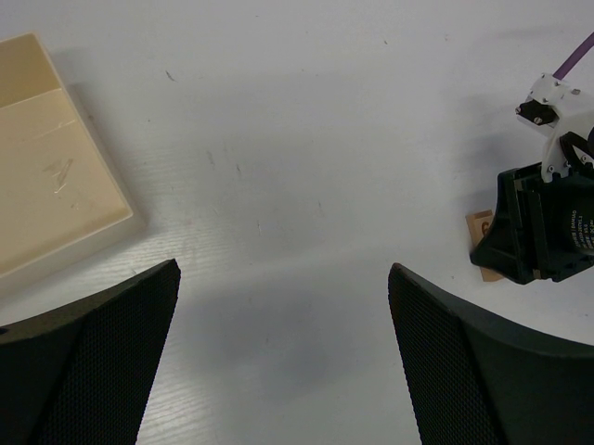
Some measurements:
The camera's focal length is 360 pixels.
Question: How far forward of the tool tip is the pale tan board at (479, 222), along the tool axis?
Answer: Still 16.3 cm.

Question: How far left/right must the TCP travel to sit in line with the pale tan board at (479, 222)?
Answer: Should be 19.5 cm right.

